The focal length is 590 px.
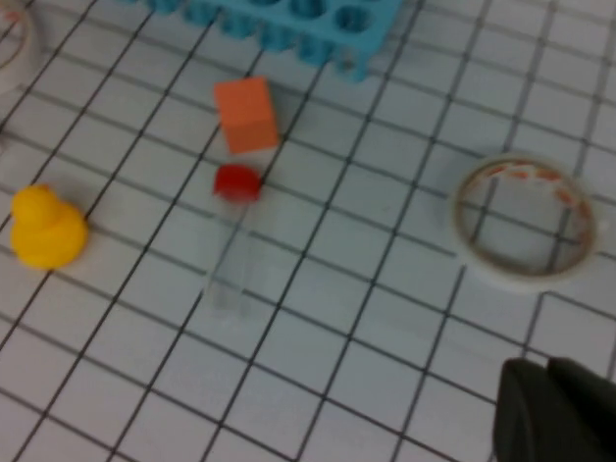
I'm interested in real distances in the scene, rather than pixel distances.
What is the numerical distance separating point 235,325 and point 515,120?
0.267 m

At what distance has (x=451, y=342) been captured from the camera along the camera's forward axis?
15.24 inches

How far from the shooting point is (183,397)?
362mm

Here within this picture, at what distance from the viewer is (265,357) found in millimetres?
371

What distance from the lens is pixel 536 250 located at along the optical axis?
415 millimetres

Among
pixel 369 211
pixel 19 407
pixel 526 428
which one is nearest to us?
pixel 526 428

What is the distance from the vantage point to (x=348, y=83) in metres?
0.472

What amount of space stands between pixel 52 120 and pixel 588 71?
42.0 cm

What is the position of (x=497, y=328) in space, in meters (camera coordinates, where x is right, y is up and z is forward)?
(0.124, -0.064, 0.391)

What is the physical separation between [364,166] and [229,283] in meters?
0.136

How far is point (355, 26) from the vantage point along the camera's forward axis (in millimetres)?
463

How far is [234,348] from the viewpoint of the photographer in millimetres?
374

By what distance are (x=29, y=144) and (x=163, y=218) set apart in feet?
0.395

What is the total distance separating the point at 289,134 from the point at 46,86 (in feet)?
0.631

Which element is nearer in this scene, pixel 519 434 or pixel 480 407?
pixel 519 434

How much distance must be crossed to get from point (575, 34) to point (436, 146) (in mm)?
164

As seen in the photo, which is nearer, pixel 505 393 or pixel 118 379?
pixel 505 393

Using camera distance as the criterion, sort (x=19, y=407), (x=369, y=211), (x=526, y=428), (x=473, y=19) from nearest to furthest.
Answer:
(x=526, y=428), (x=19, y=407), (x=369, y=211), (x=473, y=19)

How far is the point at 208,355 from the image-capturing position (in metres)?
0.372

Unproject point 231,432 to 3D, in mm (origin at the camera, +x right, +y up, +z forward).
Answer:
(-46, -120, 354)

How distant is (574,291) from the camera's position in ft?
1.317

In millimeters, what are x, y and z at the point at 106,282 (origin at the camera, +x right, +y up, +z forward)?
(-134, -35, 393)

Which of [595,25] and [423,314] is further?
[595,25]
